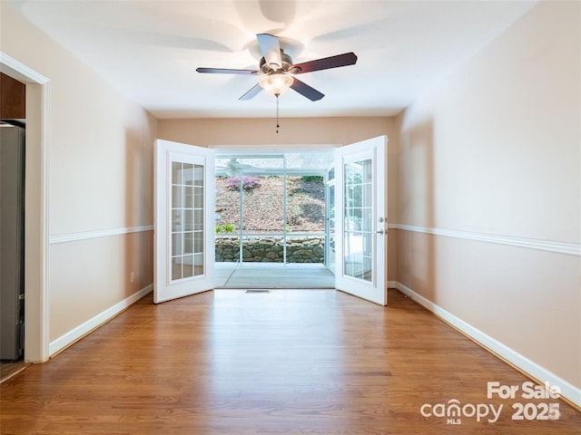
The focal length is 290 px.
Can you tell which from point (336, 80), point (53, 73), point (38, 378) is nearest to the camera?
point (38, 378)

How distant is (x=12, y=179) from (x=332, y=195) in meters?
4.99

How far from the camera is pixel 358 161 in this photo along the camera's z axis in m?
3.76

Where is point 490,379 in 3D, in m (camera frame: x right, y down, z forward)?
(1.31, 1.06, 1.89)

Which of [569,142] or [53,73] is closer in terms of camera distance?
[569,142]

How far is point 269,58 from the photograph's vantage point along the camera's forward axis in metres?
2.15

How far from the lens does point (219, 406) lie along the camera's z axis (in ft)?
5.36

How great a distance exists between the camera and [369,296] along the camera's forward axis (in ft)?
11.6

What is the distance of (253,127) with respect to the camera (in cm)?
415

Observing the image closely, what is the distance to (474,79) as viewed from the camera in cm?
249

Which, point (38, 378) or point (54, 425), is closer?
point (54, 425)

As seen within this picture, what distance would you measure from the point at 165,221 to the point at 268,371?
2319mm

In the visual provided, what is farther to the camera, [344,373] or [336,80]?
[336,80]

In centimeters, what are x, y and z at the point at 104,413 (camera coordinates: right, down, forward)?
(-101, 107, 158)

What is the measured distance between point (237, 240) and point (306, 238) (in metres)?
1.63

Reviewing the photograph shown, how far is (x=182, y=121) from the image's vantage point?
4.19m

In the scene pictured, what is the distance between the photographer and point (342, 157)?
3947mm

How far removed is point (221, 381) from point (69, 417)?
81 centimetres

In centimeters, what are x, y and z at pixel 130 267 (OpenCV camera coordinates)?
(-191, 60, 346)

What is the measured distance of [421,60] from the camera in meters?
2.58

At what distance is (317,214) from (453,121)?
4.66 metres

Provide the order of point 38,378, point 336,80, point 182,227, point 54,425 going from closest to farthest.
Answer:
1. point 54,425
2. point 38,378
3. point 336,80
4. point 182,227

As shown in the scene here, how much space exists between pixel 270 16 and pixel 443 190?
226 cm
